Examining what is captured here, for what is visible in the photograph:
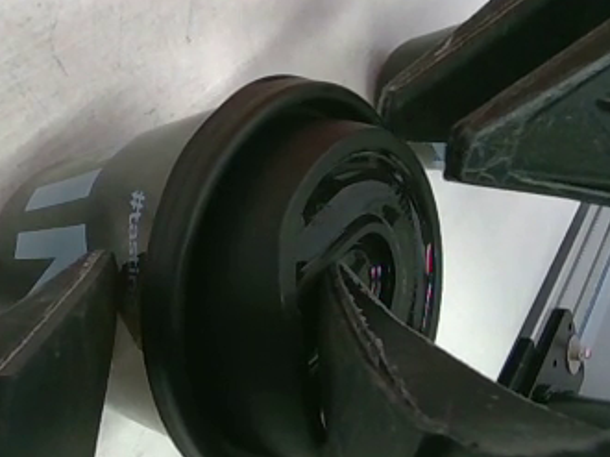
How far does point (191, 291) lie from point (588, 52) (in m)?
0.101

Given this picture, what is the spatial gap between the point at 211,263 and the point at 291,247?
0.015m

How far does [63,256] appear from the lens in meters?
0.164

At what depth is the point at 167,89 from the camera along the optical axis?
9.82 inches

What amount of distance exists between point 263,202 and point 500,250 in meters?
0.368

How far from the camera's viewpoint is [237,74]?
278mm

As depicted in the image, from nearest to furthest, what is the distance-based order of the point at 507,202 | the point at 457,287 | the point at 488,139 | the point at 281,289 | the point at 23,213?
the point at 281,289 → the point at 488,139 → the point at 23,213 → the point at 457,287 → the point at 507,202

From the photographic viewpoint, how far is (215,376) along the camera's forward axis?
13.2cm

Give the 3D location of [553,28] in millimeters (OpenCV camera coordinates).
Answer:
(65, -53, 195)

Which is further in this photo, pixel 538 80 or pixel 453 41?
pixel 453 41

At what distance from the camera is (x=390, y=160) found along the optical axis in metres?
0.159

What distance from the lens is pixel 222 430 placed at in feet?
0.448

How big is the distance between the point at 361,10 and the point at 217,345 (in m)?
0.251

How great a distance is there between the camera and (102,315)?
0.131m

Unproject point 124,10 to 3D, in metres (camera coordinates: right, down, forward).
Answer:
(-0.060, -0.073, 0.234)

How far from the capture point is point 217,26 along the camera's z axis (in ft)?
0.882

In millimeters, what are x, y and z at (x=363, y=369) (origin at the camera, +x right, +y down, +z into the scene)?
(7, 17, 92)

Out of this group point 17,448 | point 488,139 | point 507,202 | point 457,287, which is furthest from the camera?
point 507,202

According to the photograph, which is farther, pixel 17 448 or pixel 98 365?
pixel 98 365

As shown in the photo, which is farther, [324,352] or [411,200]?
[411,200]

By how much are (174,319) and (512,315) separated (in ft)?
1.323

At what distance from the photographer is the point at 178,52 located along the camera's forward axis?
254 mm
